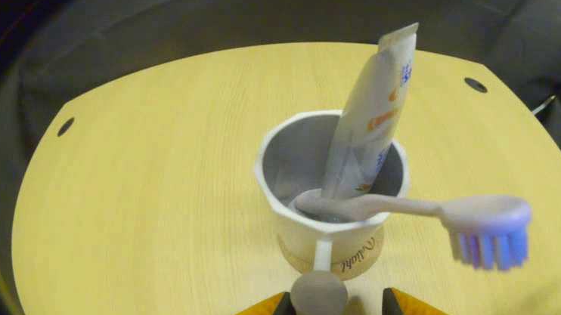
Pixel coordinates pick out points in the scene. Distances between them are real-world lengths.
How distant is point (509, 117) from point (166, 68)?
2.260 ft

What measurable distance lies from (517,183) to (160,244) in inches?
18.86

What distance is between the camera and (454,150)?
0.858 ft

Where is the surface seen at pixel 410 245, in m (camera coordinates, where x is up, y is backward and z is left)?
(-0.098, -0.200, -0.127)

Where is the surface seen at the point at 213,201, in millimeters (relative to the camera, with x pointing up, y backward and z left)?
(-51, -255, 75)

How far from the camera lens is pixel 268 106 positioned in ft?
1.09

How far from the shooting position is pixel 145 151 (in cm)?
32.2

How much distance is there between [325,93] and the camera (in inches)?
13.16

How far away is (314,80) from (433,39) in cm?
25.9

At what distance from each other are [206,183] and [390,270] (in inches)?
8.83

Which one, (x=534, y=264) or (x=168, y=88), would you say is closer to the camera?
(x=534, y=264)

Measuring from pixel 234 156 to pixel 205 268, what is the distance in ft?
0.48

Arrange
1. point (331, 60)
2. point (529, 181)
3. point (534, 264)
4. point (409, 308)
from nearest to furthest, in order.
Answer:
point (409, 308) → point (534, 264) → point (529, 181) → point (331, 60)

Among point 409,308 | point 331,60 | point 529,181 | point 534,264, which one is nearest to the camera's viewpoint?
point 409,308

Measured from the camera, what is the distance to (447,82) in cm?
33.3

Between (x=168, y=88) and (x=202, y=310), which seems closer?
(x=202, y=310)

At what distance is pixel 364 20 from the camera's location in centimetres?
35.5

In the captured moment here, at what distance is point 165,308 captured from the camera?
18.7 cm

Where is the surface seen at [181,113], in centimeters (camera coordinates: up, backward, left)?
(8.2, -35.6, 15.8)

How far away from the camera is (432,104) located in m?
0.31

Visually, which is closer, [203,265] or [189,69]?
[203,265]

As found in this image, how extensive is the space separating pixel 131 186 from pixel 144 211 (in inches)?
2.28

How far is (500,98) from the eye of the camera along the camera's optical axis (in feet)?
1.03
